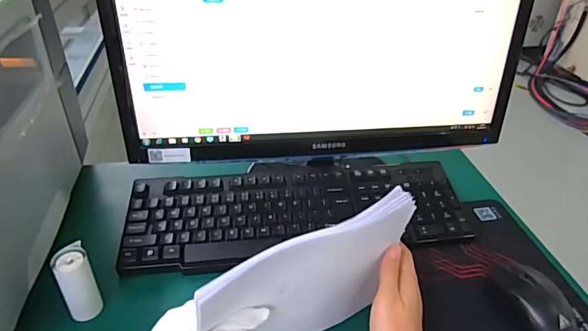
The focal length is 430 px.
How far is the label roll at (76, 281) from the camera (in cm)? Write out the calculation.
Edge pixels: (63, 247), (92, 319)
True span ≈ 8.4 cm
Apparent span = sqrt((92 - 63)^2 + (319 - 247)^2) = 78 px
Distance = focal length * true span / apparent span = 430 * 8.4 / 78 = 46.3 cm
